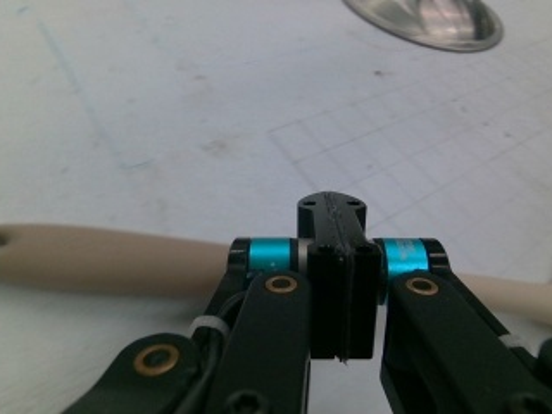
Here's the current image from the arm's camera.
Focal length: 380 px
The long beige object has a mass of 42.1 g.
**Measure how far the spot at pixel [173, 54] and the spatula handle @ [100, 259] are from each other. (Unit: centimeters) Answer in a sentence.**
A string stretched from the spot at pixel [173, 54] to the spatula handle @ [100, 259] would measure 14.9 centimeters.

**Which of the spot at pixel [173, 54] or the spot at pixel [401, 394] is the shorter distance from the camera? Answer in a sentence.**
Of the spot at pixel [173, 54] and the spot at pixel [401, 394], nearest the camera position is the spot at pixel [401, 394].

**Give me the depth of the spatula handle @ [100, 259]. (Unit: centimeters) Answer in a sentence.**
Relative to the camera, the spatula handle @ [100, 259] sits at a depth of 11.8 centimeters.

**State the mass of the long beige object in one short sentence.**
The long beige object has a mass of 42.1 g.

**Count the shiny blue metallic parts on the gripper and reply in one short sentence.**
There are two shiny blue metallic parts on the gripper.

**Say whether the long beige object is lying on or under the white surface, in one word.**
On

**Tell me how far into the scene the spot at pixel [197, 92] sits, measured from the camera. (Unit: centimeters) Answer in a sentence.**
From where the picture was taken, the spot at pixel [197, 92] is about 20.5 centimeters away.

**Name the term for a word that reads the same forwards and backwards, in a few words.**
A palindrome

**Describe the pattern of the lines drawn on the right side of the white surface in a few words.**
A faint grid of squares

